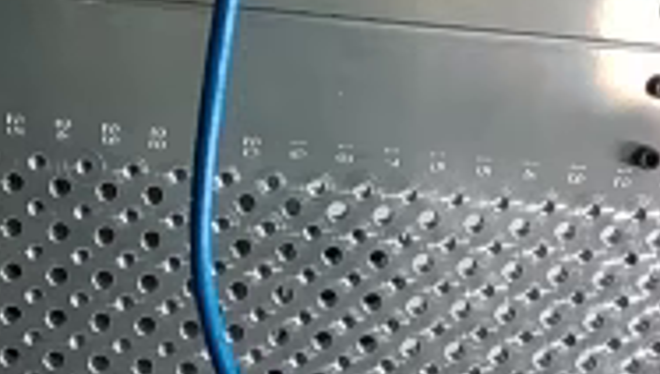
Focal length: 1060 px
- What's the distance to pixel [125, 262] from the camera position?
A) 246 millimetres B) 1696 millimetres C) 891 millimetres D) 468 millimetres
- D) 468 millimetres
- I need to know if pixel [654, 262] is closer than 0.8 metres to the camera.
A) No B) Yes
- B) Yes
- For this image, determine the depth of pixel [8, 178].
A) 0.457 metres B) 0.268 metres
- A) 0.457 metres
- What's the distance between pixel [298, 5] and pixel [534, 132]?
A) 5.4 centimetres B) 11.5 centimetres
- B) 11.5 centimetres
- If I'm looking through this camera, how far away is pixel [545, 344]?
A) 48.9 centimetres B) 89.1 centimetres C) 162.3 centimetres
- A) 48.9 centimetres
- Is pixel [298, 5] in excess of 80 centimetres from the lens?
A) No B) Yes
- A) No
